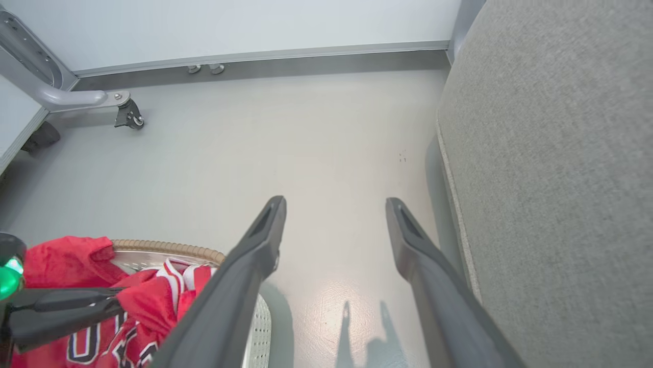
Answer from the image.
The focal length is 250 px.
The spot at 526,204 nearer to the lens than the spot at 255,171?

yes

What is the distance between the camera and the spot at 581,297? Reply in plain English.

The range from the camera to the spot at 581,297 is 129 mm.

What's the distance to the spot at 544,68 from the camera position? Reply in plain English.

The spot at 544,68 sits 165 mm from the camera.

Order the spot at 607,158 and the spot at 265,271 by distance to the camera: which is closest? Reply in plain English.

Measured from the camera, the closer of the spot at 607,158 and the spot at 265,271 is the spot at 265,271.

Roughly how far is the spot at 255,171 from the spot at 607,158 in the actual scene? Reply in plain English.

The spot at 255,171 and the spot at 607,158 are 464 mm apart.

how far away is the spot at 526,204 from the spot at 581,297
Reply in plain English.

The distance of the spot at 581,297 from the spot at 526,204 is about 64 mm.

distance from camera to the spot at 518,15? Reply in plain English.

The spot at 518,15 lies at roughly 195 mm from the camera.

